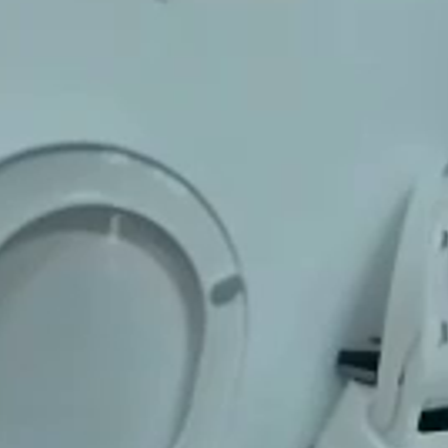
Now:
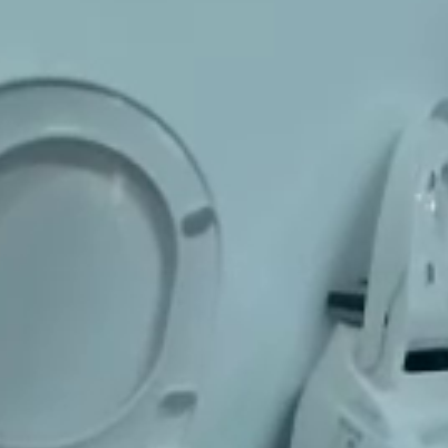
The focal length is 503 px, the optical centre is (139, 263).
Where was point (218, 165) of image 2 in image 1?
[245, 232]
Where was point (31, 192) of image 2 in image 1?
[58, 258]
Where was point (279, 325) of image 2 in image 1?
[298, 391]
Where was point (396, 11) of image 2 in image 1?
[408, 70]
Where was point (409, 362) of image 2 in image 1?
[423, 422]
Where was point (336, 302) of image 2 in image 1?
[347, 360]
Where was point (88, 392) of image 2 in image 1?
out of view
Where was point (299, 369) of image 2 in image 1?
[312, 430]
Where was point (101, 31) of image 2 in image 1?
[124, 90]
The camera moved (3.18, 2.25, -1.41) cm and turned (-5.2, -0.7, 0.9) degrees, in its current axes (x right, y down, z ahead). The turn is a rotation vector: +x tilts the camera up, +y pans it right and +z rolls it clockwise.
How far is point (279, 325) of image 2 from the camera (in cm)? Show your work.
Match in image 1: (298, 391)
Lens distortion: too large to triangulate
Estimated depth ≈ 93.7 cm
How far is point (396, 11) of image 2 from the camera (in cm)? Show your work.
Match in image 1: (408, 70)
Lens distortion: too large to triangulate
Estimated depth ≈ 81.2 cm
